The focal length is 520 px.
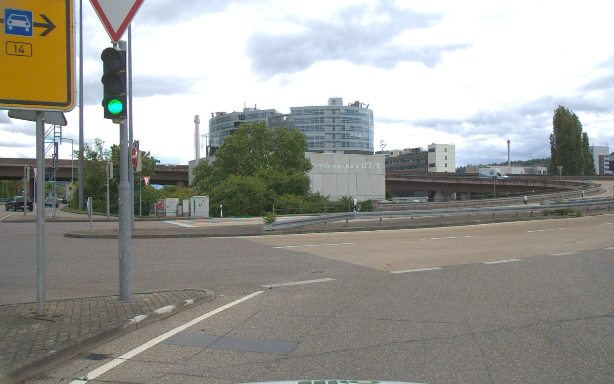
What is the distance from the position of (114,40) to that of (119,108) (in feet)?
3.10

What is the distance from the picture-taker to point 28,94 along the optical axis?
5.96 metres

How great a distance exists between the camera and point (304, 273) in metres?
10.7

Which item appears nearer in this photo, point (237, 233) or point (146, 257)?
point (146, 257)

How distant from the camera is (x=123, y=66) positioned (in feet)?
22.8

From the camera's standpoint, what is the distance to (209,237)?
19.4 m

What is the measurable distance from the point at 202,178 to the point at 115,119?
243ft

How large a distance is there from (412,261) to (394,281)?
300 centimetres

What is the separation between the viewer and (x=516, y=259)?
13124 mm

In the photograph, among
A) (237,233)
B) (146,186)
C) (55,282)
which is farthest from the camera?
(146,186)

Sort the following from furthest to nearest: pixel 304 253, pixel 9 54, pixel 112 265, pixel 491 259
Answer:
pixel 304 253, pixel 491 259, pixel 112 265, pixel 9 54

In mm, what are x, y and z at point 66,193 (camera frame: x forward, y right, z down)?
(69816, -33135, 576)

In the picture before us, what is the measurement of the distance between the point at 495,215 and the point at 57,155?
27320 mm

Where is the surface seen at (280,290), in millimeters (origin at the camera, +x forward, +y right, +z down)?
(8776, -532, 1636)

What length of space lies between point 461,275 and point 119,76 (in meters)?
7.33

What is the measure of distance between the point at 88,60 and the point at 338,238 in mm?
13899

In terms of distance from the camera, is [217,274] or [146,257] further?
[146,257]

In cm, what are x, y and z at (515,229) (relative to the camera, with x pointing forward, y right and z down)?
(2294, 902, 174)

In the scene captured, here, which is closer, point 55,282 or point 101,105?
point 101,105

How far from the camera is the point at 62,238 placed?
741 inches

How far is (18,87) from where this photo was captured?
20.0 feet

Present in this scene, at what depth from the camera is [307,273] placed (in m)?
10.7

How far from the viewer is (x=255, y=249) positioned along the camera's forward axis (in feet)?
50.9
